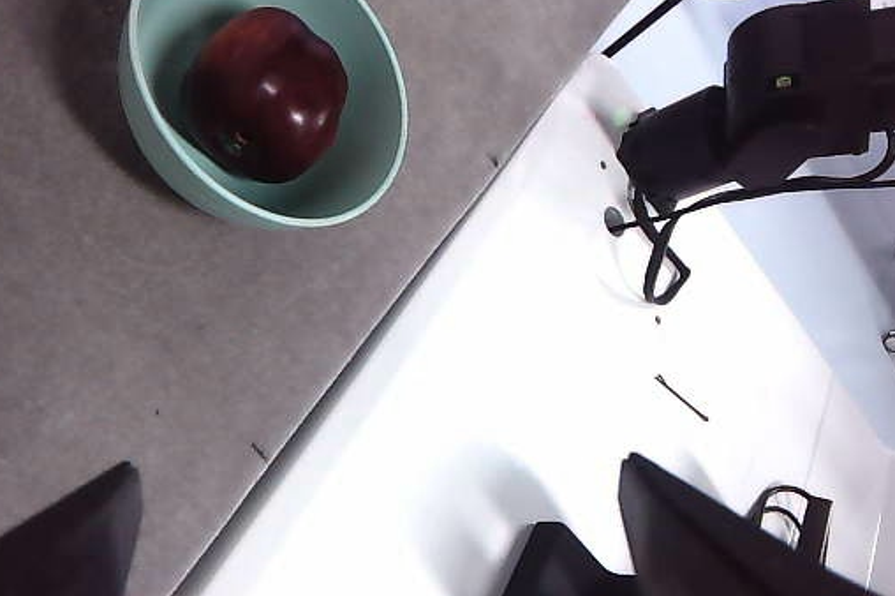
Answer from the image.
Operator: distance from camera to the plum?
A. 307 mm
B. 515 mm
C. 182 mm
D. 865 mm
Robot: A.
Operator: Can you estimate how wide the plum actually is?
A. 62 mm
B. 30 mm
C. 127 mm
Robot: A.
